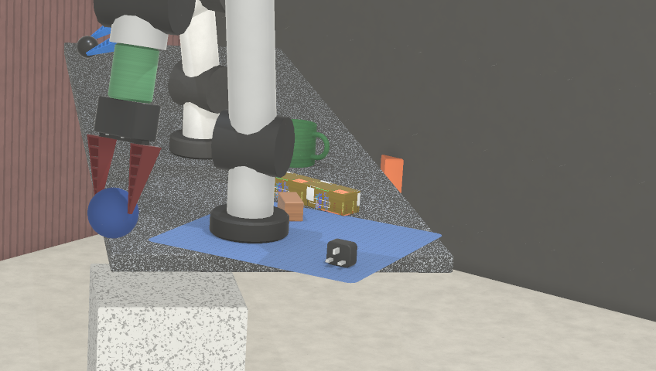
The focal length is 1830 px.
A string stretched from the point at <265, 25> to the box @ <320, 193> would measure 42 centimetres.
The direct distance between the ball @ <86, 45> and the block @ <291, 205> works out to 48 centimetres.
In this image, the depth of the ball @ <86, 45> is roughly 322 centimetres.
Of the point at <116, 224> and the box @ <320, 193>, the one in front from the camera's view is the point at <116, 224>.
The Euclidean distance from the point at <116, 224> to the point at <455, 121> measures 365 centimetres.
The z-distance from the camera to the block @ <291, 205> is 308 centimetres.
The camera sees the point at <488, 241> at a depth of 601 centimetres.
